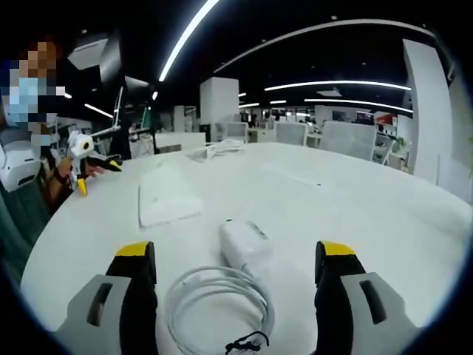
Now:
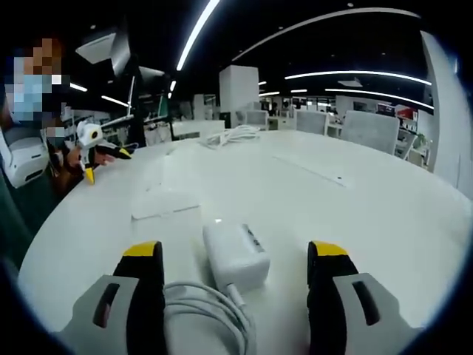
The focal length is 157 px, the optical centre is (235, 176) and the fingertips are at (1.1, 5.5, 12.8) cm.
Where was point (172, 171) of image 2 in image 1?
[166, 183]
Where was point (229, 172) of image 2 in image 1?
[221, 184]
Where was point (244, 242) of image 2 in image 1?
[252, 234]
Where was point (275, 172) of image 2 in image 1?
[263, 183]
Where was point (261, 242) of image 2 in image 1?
[265, 233]
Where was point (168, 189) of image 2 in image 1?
[166, 199]
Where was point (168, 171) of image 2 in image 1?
[162, 183]
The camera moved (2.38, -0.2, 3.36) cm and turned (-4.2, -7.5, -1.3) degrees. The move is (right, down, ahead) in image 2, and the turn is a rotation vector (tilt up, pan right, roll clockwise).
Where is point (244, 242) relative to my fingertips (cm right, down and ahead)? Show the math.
In image 1: (252, 234)
Lens distortion: small
With the camera's turn undone = (252, 234) rotated by (4.2, 7.5, 1.3) degrees = (271, 223)
Parallax in x = 271 − 244 = 27 px
Pixels from centre = 271 − 235 = 36 px
Depth = (focal length × move right − pixels from centre × move ahead) / parallax = (157 × 2.38 − 36 × 3.36) / 27 = (373.66 − 120.96) / 27 = 252.7 / 27 = 9.4 cm
Right of the camera ≈ 0.6 cm
Down from the camera ≈ 4.2 cm
Offset = (right, down, depth) − fingertips = (0.6, 4.2, 9.4) − (1.1, 5.5, 12.8) = (-0.5, -1.3, -3.4) cm
Between the fingers? maybe
